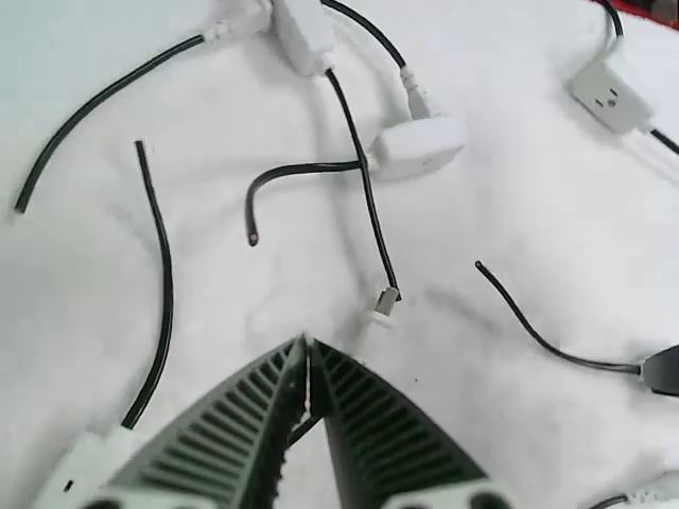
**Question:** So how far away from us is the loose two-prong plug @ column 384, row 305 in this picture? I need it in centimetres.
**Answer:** That's 25.6 cm.

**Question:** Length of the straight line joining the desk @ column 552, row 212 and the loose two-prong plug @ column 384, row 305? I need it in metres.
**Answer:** 0.133 m

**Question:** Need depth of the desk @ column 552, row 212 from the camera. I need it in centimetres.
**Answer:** 30.5 cm.

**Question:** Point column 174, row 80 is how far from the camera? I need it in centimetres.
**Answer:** I'd estimate 26.1 cm.

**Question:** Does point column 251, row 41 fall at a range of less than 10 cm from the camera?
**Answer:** Nope.

